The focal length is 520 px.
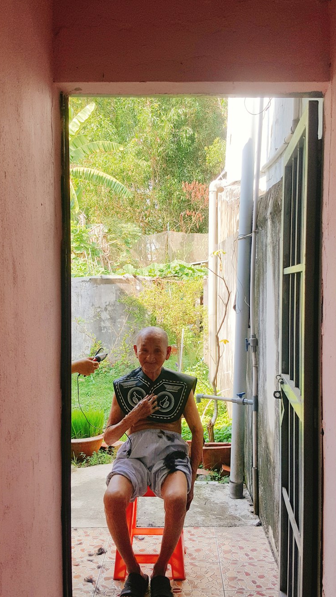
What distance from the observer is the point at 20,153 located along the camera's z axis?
4.53 ft

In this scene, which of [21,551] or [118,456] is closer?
[21,551]

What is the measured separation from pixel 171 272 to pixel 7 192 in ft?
22.0

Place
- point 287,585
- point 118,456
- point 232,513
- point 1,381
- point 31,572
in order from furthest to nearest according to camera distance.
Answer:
1. point 232,513
2. point 118,456
3. point 287,585
4. point 31,572
5. point 1,381

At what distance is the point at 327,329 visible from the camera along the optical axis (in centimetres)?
176

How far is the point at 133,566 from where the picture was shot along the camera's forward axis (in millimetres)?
2640

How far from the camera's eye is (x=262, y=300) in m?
3.59

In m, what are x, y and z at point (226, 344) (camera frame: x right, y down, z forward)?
(0.69, 0.54, 6.05)

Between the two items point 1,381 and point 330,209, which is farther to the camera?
point 330,209

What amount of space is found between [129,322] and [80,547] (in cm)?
504

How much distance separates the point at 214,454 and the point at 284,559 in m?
2.10

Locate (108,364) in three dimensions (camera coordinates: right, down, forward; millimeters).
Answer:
(-938, 1031, 8122)

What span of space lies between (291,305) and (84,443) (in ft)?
10.2

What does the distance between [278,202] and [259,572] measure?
211 centimetres

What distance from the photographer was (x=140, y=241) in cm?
1141

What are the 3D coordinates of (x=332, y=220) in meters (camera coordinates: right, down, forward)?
(0.55, -0.26, 1.72)

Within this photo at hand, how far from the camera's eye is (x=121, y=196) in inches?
470

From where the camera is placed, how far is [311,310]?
73.3 inches

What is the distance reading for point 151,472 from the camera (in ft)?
9.15

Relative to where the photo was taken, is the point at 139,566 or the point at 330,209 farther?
the point at 139,566

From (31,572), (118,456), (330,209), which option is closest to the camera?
(31,572)

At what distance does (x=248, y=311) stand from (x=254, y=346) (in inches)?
20.5

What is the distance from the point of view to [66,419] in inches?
74.1
